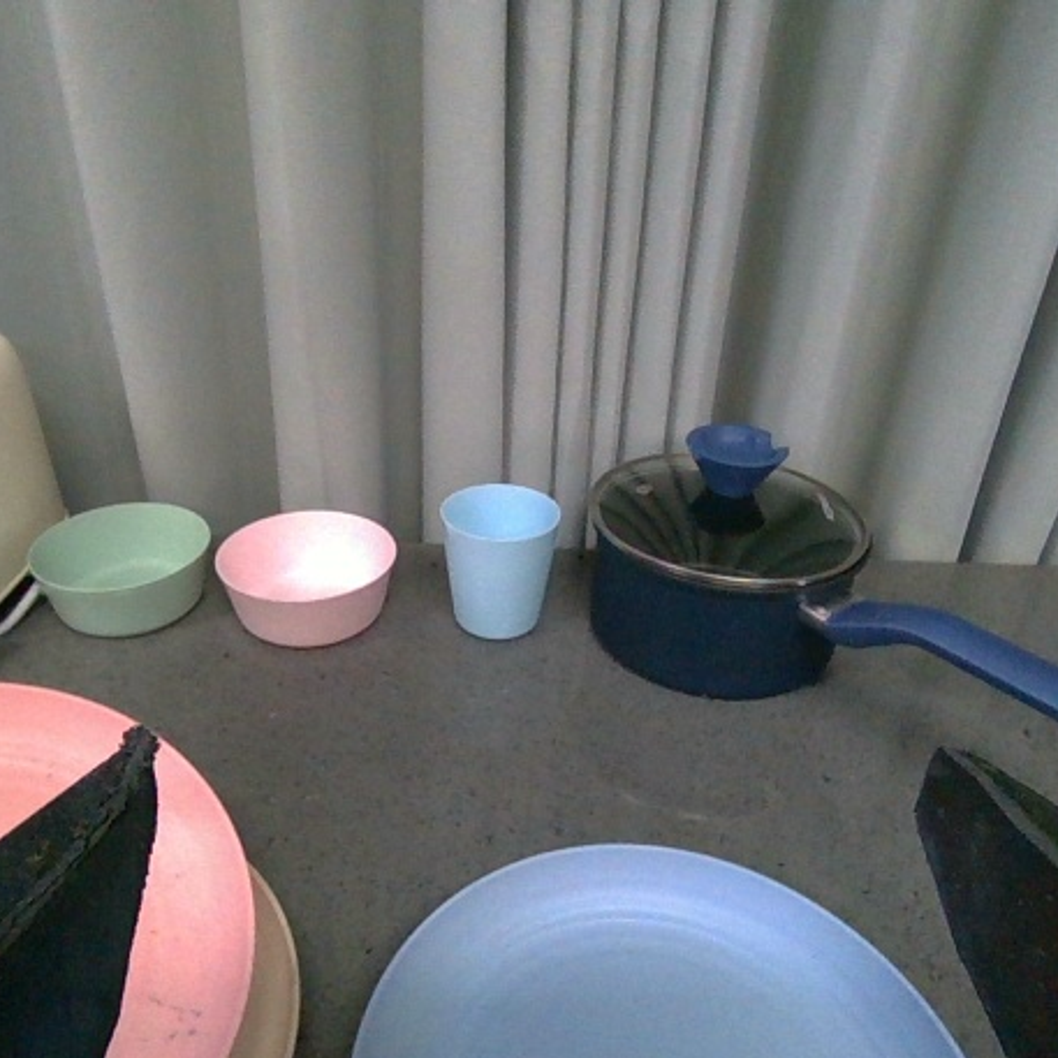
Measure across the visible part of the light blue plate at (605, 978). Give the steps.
True size ≈ 20.4 cm
Edge pixels: (383, 978), (904, 978)
Size in the image = 904 - 383 = 521 px
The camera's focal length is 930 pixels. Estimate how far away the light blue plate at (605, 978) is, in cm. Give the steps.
Distance from the camera = focal length × true size / size in the image = 930 × 20.4 / 521 = 36.4 cm
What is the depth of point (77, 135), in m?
0.557
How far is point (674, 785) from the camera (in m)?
0.487
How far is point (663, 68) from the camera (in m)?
0.526
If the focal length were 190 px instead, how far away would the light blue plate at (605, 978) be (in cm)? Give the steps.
Distance from the camera = focal length × true size / size in the image = 190 × 20.4 / 521 = 7.4 cm
